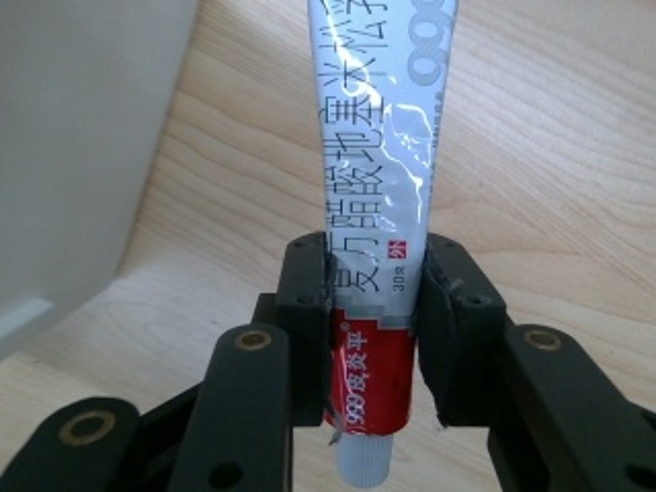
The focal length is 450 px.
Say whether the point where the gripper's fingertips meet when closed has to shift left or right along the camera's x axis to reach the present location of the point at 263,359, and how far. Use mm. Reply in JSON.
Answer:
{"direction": "left", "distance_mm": 20}

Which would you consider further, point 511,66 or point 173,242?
point 173,242

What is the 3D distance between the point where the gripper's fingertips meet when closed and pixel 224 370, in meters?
0.06

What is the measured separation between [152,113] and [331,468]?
193 millimetres

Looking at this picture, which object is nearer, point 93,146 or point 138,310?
point 93,146

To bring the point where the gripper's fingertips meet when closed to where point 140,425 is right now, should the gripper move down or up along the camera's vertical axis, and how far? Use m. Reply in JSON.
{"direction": "down", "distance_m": 0.017}

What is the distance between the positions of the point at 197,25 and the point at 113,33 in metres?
0.06

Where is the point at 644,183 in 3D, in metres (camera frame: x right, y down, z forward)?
(0.139, -0.027, 0.191)

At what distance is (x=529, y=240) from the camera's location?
0.657ft

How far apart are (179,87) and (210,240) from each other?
6.9cm

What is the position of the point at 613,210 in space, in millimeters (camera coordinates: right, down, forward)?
(127, -16, 195)

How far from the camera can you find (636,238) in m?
0.20

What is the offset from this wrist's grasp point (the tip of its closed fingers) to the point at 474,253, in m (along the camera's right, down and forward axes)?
(0.056, -0.003, 0.091)

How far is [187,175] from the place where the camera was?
0.20 meters

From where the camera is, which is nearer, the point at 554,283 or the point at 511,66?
the point at 511,66

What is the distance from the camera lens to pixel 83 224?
0.16 metres

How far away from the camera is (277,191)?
201mm

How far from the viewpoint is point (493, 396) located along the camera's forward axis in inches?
3.03

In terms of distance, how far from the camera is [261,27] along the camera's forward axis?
7.27 inches

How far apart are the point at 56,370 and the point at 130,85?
6.23 inches

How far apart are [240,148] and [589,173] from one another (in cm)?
15.3

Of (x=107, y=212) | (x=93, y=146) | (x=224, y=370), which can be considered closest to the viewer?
(x=224, y=370)

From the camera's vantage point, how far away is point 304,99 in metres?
0.19

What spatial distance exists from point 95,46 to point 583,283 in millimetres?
213

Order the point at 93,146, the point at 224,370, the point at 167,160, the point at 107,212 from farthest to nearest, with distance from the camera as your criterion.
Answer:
the point at 167,160 → the point at 107,212 → the point at 93,146 → the point at 224,370

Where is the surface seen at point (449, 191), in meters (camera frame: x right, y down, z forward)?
(0.054, -0.024, 0.197)

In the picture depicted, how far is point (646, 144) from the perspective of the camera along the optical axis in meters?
0.19
